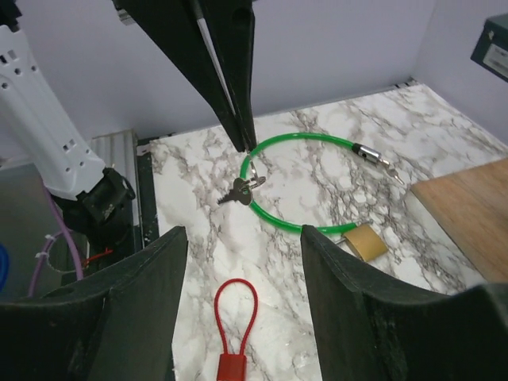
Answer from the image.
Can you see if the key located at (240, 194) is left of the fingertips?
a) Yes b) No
a
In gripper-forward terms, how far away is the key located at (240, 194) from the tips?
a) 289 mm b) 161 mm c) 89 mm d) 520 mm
a
